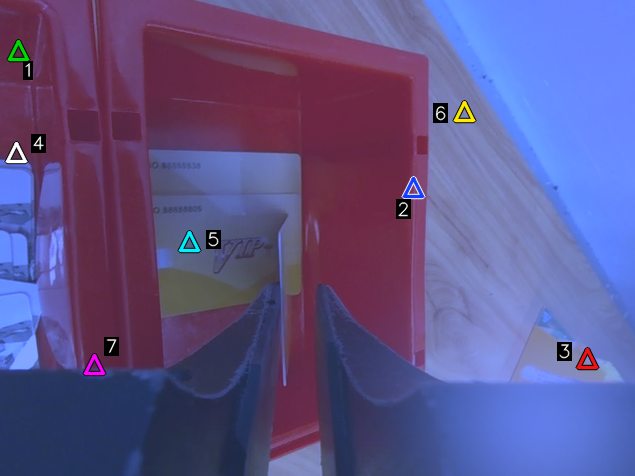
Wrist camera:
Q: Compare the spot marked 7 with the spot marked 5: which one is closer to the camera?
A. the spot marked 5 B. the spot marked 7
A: B
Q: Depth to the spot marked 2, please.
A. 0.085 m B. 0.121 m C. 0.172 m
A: C
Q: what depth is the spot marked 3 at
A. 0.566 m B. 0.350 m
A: B
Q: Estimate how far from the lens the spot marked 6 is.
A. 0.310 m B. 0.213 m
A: A
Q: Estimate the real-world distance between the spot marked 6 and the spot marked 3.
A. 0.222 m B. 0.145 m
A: A
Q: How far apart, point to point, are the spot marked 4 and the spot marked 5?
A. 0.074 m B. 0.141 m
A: A
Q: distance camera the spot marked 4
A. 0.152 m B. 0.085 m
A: A
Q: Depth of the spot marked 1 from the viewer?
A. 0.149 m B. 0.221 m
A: A
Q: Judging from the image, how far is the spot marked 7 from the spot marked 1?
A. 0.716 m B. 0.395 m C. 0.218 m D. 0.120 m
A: D
